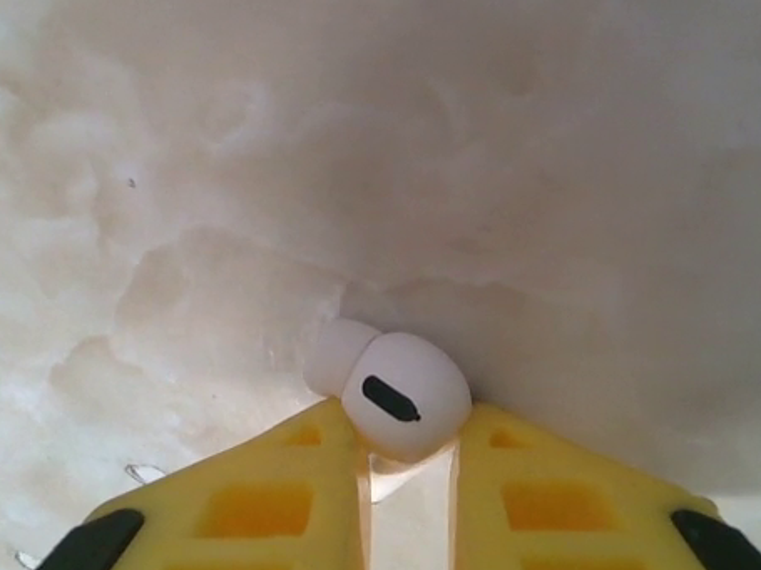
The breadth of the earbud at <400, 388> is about 1.4 cm.
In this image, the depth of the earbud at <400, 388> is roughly 8.3 cm.
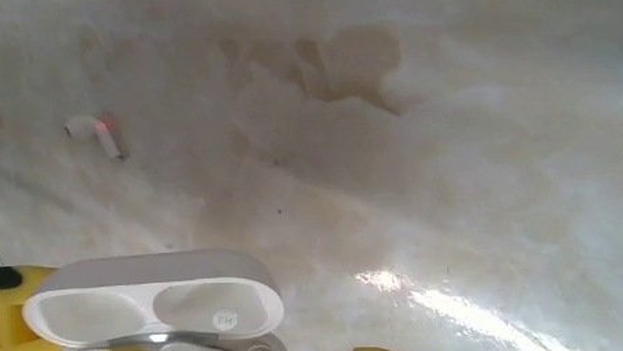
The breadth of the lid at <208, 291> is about 1.8 cm.
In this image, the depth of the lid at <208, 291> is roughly 11.7 cm.
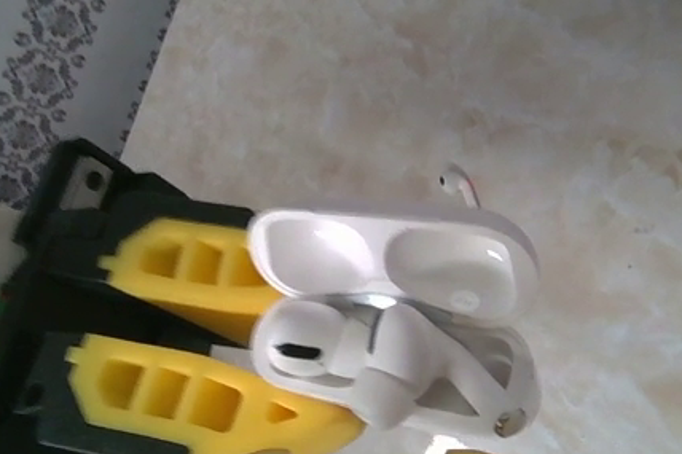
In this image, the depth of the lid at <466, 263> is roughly 11.4 cm.
